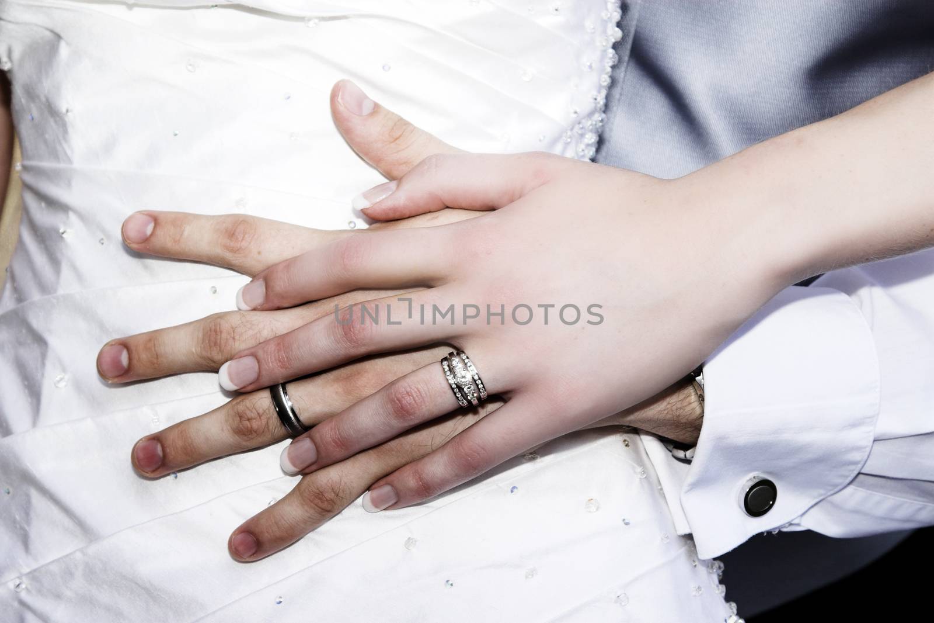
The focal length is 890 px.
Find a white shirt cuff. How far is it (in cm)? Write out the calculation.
Position in the image: (782, 415)
Edges: (707, 557), (845, 296)
Apparent size = sqrt((845 - 707)^2 + (557 - 296)^2) = 295 px
Actual size ≈ 10.1 cm
Depth = focal length * actual size / apparent size = 890 * 10.1 / 295 = 30.5 cm
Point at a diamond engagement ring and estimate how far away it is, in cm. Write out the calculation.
Position in the image: (463, 379)
Edges: (449, 353), (477, 404)
Apparent size = sqrt((477 - 449)^2 + (404 - 353)^2) = 58 px
Actual size ≈ 1.8 cm
Depth = focal length * actual size / apparent size = 890 * 1.8 / 58 = 27.6 cm
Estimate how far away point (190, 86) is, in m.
0.296
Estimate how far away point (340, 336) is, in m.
0.283
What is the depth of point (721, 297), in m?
0.272
